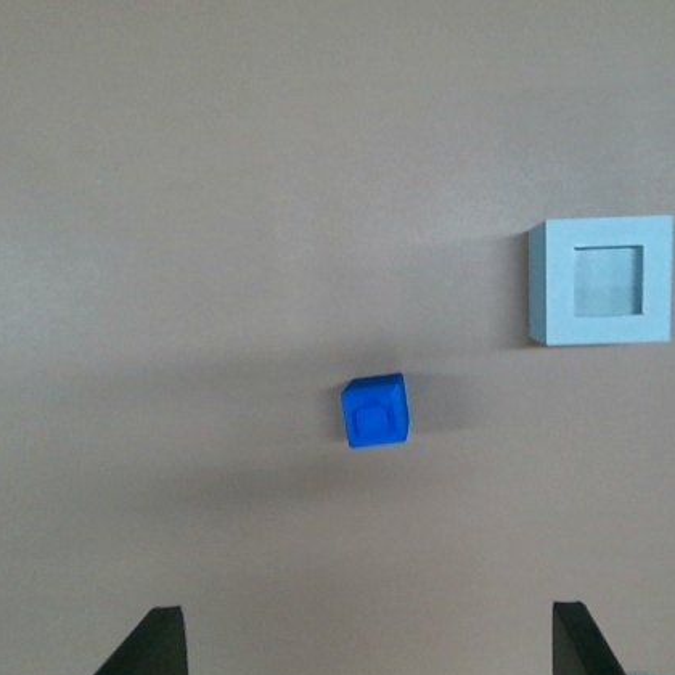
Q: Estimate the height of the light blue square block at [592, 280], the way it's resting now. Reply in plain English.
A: The light blue square block at [592, 280] stands 7.9 cm high.
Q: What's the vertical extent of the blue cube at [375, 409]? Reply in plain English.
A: As it sits, the blue cube at [375, 409] is 7.9 cm tall.
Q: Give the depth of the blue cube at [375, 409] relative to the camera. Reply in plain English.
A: In this image, the depth of the blue cube at [375, 409] is roughly 46.2 cm.
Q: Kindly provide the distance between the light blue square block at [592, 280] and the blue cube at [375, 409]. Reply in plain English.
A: In the real scene, the light blue square block at [592, 280] and the blue cube at [375, 409] are separated by 18.6 cm, point to point.
